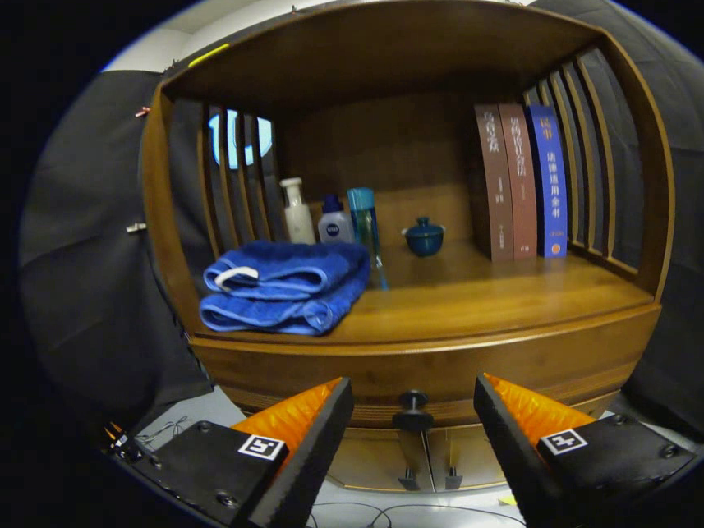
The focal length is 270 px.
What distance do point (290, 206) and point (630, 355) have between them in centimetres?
53.0

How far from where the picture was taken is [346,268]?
0.984 feet

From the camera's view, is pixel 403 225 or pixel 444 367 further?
pixel 403 225

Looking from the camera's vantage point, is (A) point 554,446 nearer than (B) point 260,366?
Yes

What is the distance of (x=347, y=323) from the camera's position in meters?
0.26

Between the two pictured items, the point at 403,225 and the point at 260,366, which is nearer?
the point at 260,366

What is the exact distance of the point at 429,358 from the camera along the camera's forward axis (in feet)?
0.64

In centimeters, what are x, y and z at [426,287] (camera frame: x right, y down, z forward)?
(8.7, 3.2, 30.6)

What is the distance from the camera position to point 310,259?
30.8 cm

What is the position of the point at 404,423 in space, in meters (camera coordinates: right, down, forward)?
(0.037, 0.158, 0.191)

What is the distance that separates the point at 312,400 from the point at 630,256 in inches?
37.33

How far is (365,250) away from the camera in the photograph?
0.37 m

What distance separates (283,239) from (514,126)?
0.45 meters

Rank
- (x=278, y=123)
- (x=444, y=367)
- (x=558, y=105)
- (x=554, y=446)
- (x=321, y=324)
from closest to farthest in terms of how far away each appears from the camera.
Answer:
1. (x=554, y=446)
2. (x=444, y=367)
3. (x=321, y=324)
4. (x=558, y=105)
5. (x=278, y=123)

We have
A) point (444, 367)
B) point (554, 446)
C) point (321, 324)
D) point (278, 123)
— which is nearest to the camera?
point (554, 446)

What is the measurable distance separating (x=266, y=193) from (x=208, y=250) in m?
0.72

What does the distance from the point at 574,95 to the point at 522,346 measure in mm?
404

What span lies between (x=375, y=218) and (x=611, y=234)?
1.132 ft

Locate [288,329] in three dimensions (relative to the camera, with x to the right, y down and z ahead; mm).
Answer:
(-64, 71, 250)

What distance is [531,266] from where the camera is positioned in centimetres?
30.0

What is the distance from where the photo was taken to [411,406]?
20.2 cm

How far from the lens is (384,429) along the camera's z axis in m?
0.24

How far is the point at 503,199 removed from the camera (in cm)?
31.9
